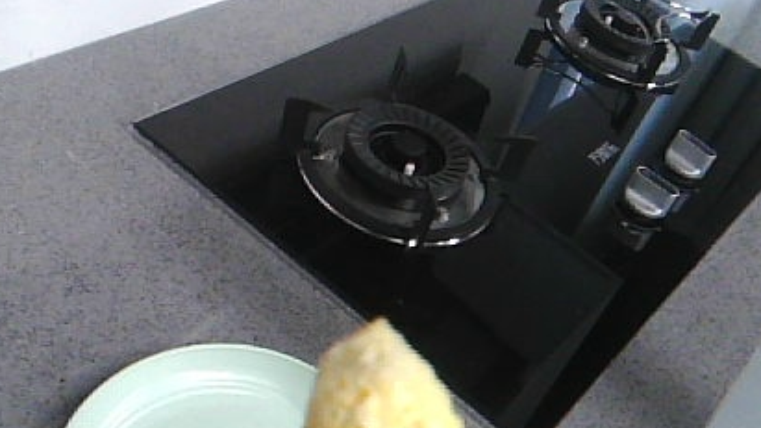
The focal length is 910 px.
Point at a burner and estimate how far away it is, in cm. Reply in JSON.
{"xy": [391, 169], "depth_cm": 74.5}
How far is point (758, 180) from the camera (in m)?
0.959
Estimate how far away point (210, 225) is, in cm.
68.3
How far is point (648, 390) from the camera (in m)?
0.702
